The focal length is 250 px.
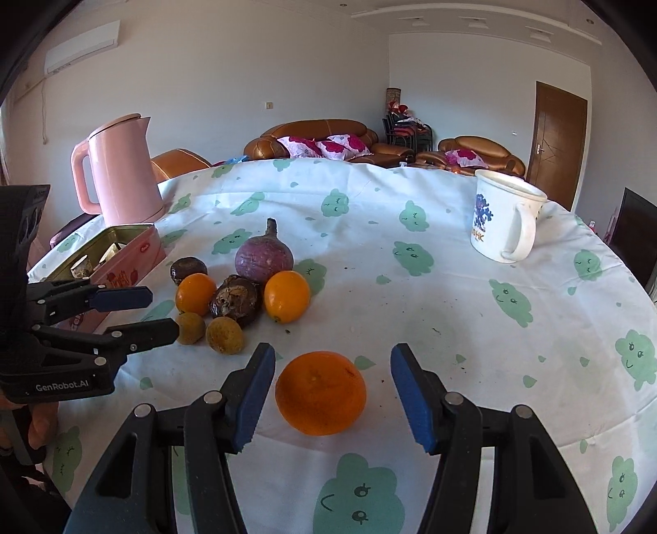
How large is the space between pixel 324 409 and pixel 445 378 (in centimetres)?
8.8

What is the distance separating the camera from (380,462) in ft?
0.351

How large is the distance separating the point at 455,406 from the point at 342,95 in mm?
3988

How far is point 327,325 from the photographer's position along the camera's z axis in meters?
0.188

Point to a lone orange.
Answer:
(320, 392)

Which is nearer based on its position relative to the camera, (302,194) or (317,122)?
(302,194)

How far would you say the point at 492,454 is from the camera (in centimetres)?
9.8

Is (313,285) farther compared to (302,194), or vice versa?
(302,194)

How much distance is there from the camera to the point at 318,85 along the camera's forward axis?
8.532 ft

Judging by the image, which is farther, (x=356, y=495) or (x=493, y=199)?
(x=493, y=199)

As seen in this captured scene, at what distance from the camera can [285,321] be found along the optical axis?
18.2 centimetres

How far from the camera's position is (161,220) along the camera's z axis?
0.390m

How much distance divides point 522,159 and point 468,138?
3.021 ft

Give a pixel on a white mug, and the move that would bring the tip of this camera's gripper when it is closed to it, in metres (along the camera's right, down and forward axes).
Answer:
(503, 218), offset (0.190, -0.108, 0.097)

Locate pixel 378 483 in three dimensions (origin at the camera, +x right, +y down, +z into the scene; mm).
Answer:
(24, 103, 97)

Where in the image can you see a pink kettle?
[123, 169]

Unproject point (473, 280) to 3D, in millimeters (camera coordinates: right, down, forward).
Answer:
(145, -2, 229)

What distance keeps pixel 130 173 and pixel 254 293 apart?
393 millimetres

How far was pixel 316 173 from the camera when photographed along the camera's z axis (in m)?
0.399

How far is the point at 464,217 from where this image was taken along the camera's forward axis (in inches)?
12.99
